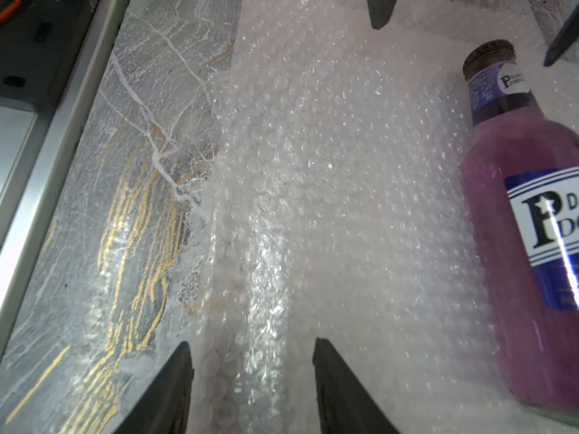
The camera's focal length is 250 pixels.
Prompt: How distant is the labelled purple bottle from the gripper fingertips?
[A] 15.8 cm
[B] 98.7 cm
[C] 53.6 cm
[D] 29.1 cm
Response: [A]

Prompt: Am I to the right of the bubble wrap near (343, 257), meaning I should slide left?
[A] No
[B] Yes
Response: [A]

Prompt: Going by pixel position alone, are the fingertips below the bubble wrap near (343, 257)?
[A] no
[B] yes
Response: [B]

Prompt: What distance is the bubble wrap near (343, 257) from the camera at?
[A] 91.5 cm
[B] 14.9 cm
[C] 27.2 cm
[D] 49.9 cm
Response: [B]

